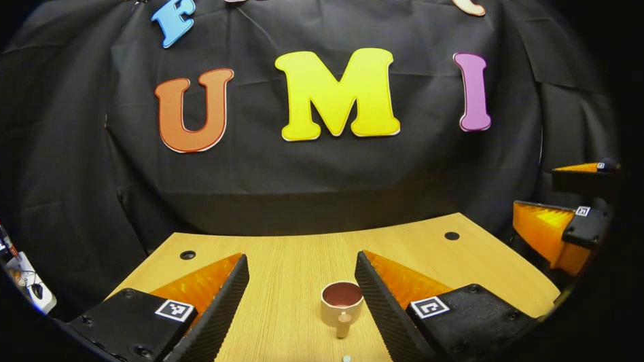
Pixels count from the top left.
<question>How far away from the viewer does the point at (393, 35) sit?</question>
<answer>That's 49.6 cm.</answer>
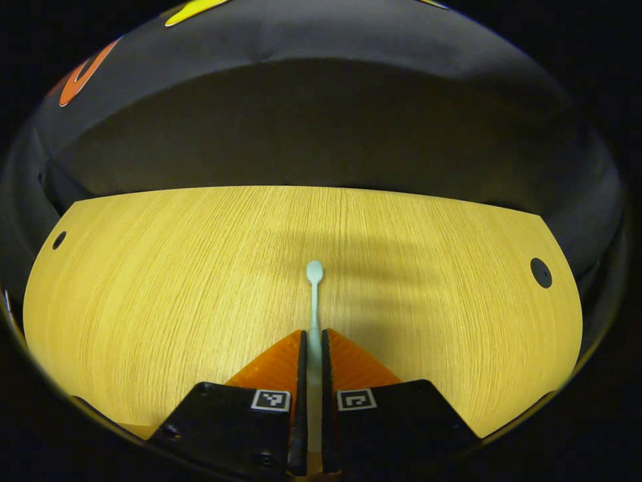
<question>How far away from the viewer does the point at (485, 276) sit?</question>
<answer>That's 18.2 cm.</answer>
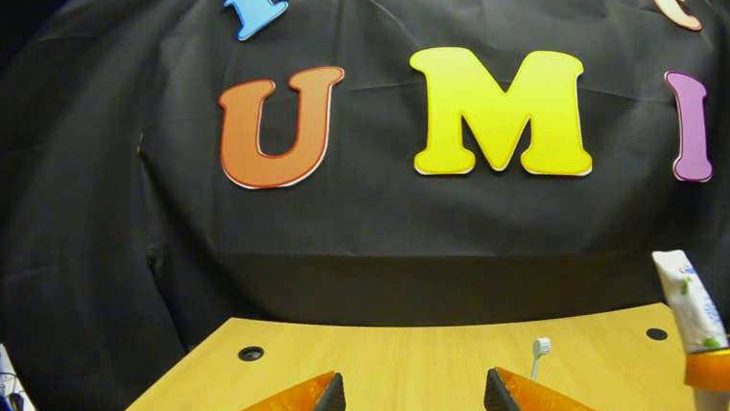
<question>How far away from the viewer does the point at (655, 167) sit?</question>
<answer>That's 44.0 cm.</answer>
